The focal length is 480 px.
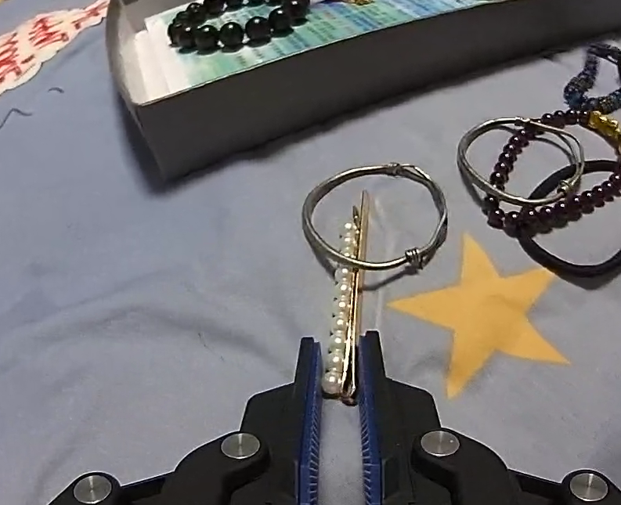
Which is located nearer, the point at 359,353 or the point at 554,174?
the point at 359,353

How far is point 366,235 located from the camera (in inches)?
5.89

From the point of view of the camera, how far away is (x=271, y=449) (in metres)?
0.079

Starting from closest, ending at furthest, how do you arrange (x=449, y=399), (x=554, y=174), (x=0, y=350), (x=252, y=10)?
(x=449, y=399) → (x=0, y=350) → (x=554, y=174) → (x=252, y=10)

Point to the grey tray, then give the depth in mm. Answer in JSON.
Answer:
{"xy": [342, 93], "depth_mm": 187}

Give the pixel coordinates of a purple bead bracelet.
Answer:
(561, 203)

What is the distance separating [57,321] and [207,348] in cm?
5.4

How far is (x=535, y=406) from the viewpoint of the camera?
0.108m

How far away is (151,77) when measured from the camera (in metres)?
0.243

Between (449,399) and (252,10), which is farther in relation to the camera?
(252,10)

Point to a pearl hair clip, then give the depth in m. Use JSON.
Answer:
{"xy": [345, 289], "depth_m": 0.135}

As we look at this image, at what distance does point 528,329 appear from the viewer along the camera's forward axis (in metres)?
0.122

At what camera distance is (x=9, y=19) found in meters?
0.383

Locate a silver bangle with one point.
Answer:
[375, 218]

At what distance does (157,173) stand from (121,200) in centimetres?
1.9

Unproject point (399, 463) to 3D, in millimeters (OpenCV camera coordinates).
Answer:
(14, 35, 74)

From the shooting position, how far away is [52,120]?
0.753ft

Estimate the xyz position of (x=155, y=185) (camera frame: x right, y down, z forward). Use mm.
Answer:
(-62, -26, 183)

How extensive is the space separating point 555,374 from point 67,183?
19.9 cm

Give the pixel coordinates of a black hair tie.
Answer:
(600, 257)

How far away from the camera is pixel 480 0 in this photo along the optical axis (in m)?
0.262

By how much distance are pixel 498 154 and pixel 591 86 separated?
76 millimetres

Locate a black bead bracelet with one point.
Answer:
[236, 19]
